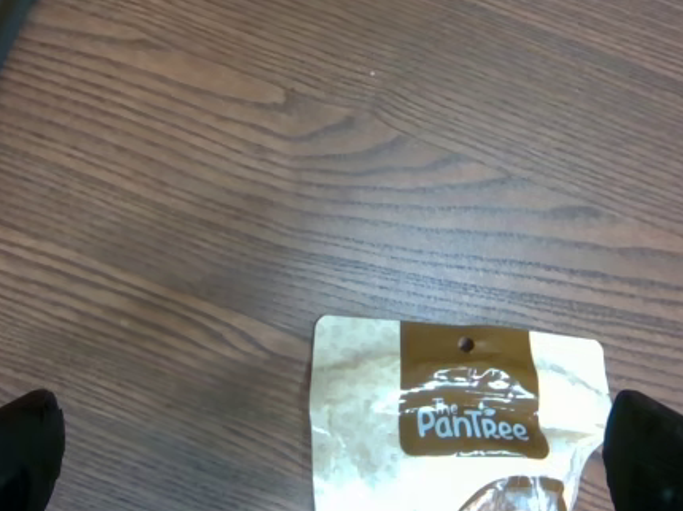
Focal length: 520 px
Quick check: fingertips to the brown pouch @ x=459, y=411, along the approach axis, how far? 11.4 cm
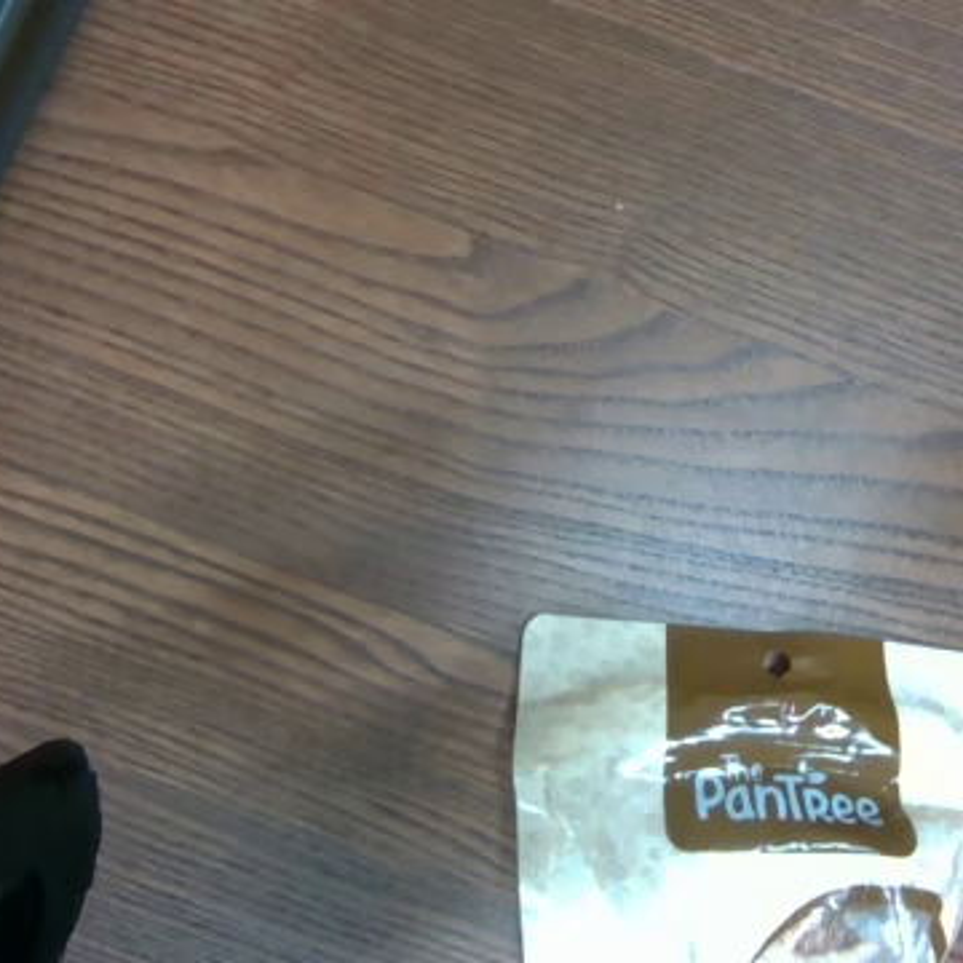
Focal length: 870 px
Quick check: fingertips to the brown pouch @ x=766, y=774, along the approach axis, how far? 11.4 cm
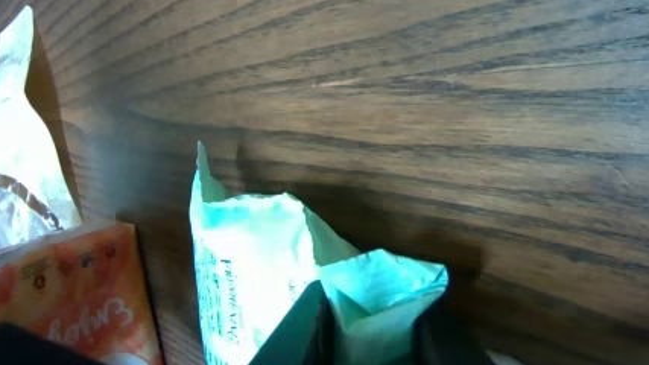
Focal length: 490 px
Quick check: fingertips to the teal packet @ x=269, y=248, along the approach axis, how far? 0.9 cm
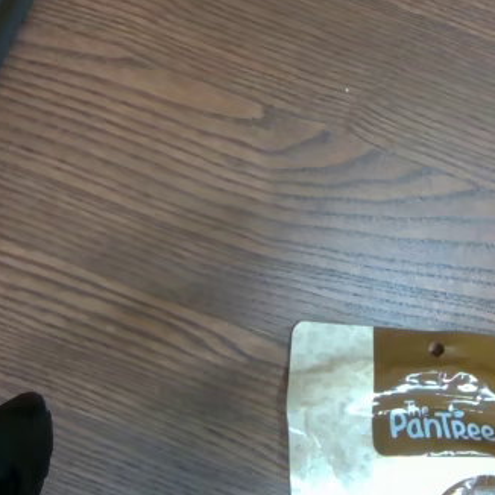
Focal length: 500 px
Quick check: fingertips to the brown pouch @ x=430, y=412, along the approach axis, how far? 11.4 cm
